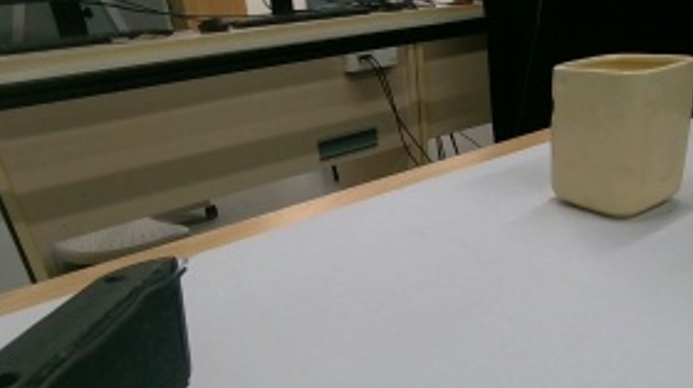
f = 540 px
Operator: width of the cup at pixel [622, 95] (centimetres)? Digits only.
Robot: 9.6
